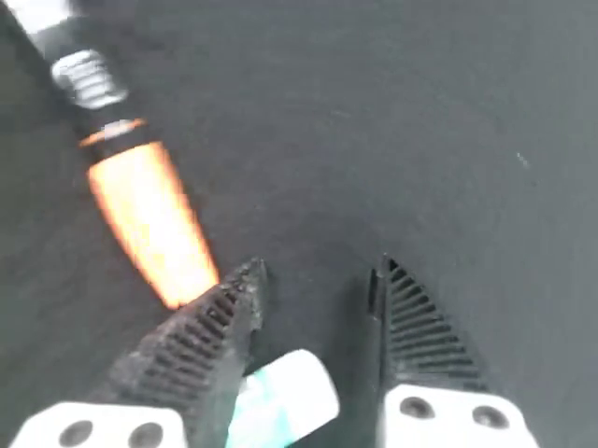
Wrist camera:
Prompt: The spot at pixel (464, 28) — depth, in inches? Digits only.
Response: 5.4

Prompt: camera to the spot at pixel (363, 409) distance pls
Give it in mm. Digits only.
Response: 130

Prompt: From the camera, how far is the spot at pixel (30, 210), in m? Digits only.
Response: 0.095

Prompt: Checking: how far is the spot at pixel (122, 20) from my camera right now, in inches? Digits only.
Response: 3.9

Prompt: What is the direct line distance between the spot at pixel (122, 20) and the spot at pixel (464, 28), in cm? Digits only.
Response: 10.4

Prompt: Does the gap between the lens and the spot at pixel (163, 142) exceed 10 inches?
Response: No

